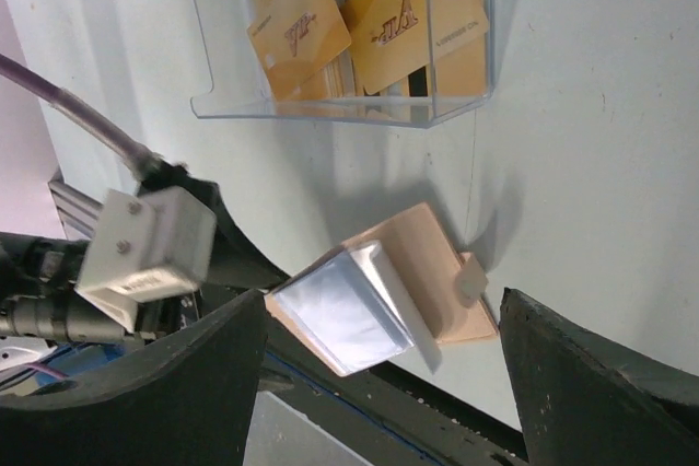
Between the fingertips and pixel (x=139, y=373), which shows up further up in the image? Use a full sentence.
The fingertips are further up in the image.

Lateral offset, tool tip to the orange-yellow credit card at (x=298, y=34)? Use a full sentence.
Centering the tool tip on the orange-yellow credit card at (x=298, y=34) calls for a sideways translation of 5.5 centimeters left.

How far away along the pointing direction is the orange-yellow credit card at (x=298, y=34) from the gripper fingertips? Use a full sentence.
The gripper's remaining advance to be level with the orange-yellow credit card at (x=298, y=34) is 20.9 centimeters.

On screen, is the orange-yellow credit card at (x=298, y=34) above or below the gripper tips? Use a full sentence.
In the picture, the orange-yellow credit card at (x=298, y=34) is above the gripper tips.

